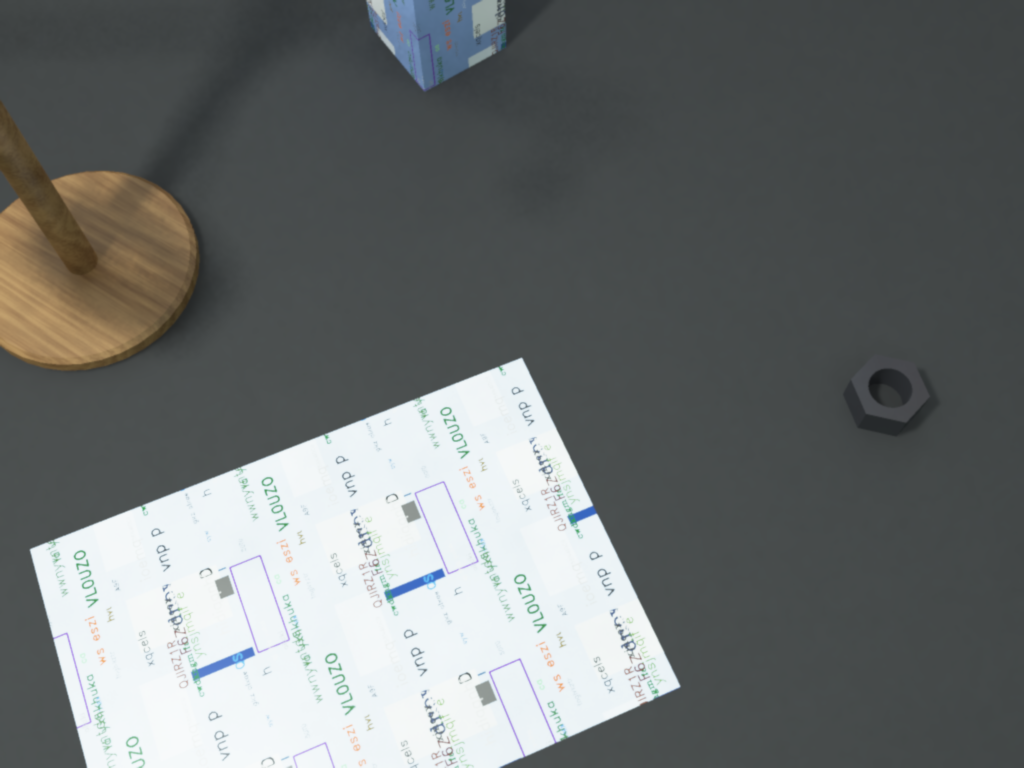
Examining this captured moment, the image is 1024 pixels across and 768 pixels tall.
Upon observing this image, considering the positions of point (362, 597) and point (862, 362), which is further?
point (862, 362)

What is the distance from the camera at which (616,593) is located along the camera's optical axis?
656mm

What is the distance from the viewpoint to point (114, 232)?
29.30 inches

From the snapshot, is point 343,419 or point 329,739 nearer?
point 329,739

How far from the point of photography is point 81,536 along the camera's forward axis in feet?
2.214

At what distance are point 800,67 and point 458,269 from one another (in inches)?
10.75

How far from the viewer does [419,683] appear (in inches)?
25.07

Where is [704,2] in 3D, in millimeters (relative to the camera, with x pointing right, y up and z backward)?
(132, 263, -833)

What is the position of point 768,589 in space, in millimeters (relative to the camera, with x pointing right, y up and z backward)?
(139, -111, -656)

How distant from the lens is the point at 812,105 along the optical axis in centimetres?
79.4

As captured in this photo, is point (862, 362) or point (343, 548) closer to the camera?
point (343, 548)

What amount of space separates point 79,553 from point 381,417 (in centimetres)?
18.3

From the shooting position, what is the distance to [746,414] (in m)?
0.700

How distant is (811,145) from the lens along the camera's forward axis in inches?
30.72

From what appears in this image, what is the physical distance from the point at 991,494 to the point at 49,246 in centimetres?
57.4

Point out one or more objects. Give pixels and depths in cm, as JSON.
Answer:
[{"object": "nut", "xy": [894, 378], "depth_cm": 69.6}]

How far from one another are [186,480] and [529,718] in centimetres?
23.5

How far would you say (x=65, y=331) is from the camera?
2.346ft
